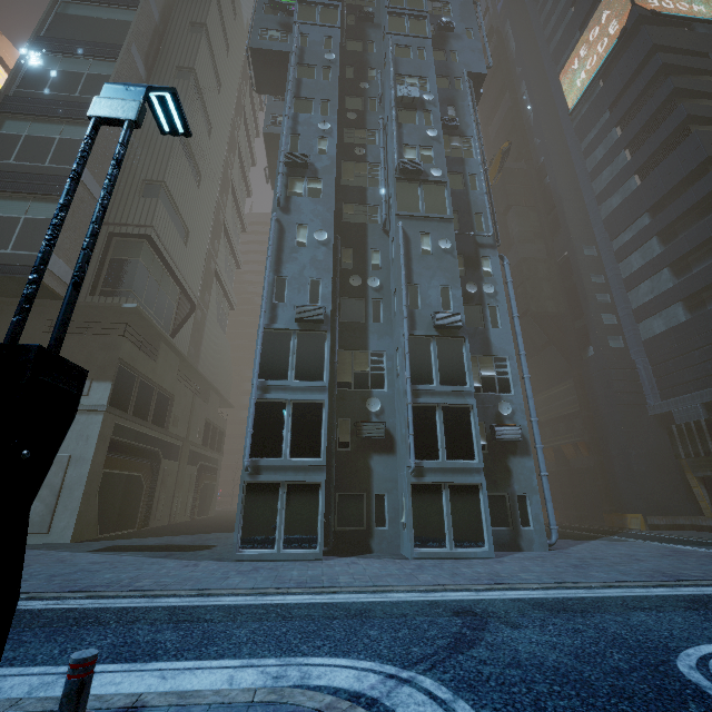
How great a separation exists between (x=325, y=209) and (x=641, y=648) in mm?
17735

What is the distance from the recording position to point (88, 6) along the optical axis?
25891 mm

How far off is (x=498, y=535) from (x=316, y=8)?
3283cm

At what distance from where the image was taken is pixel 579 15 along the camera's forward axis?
36.4 meters

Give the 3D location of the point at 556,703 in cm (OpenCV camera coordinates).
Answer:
(218, 378, 387)

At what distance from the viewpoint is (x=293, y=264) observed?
16156mm

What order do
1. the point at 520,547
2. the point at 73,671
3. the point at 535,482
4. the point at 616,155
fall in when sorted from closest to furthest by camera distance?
the point at 73,671 → the point at 520,547 → the point at 535,482 → the point at 616,155

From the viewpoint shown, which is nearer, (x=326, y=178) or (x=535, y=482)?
(x=535, y=482)

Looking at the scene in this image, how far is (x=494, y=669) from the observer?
4.64 metres

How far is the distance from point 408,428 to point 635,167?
31369mm

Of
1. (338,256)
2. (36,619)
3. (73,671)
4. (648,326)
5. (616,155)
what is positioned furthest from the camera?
(616,155)

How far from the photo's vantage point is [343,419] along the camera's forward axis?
607 inches

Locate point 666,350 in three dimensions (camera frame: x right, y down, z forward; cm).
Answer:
(2249, -36, 2575)

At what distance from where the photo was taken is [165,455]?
84.5ft

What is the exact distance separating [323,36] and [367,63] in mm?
3401

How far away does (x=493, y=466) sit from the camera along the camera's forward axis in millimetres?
15211

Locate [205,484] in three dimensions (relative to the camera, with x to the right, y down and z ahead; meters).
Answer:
(-14.77, 12.59, 34.88)

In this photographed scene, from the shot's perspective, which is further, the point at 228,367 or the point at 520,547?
the point at 228,367

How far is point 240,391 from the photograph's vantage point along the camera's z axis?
77.0 m

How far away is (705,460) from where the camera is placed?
21.9 metres

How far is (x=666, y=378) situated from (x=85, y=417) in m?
37.0

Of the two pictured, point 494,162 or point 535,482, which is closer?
point 535,482

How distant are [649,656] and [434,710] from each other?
3.57 metres
